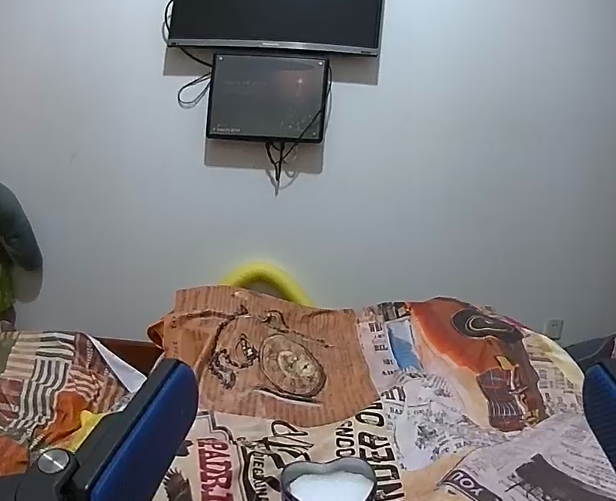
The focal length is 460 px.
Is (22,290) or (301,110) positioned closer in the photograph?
(301,110)

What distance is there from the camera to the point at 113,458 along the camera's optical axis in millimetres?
79

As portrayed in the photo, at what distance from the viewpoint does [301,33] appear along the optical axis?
1.420 meters

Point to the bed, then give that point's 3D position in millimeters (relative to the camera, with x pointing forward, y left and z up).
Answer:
(540, 455), at (457, -263, -248)

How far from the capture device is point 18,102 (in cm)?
148.9

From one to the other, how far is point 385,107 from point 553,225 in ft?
2.713

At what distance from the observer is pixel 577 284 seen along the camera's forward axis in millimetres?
1720

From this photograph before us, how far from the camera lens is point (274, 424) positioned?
0.681m

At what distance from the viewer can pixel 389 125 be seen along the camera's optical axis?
1.561 meters

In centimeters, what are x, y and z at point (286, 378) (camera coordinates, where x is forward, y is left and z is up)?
(77.2, 4.2, -21.8)

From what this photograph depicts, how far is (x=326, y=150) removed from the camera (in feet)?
5.164

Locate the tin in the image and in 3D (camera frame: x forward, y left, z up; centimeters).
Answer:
(327, 500), at (41.7, -1.0, -25.1)

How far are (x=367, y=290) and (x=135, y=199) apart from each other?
0.911 m

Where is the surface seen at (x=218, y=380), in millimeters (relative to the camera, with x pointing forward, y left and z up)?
(721, 149, -208)

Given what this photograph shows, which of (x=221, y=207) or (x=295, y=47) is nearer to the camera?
(x=295, y=47)

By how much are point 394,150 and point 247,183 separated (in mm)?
529

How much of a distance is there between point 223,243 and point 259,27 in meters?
0.753

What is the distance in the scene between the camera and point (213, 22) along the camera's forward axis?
4.601 ft
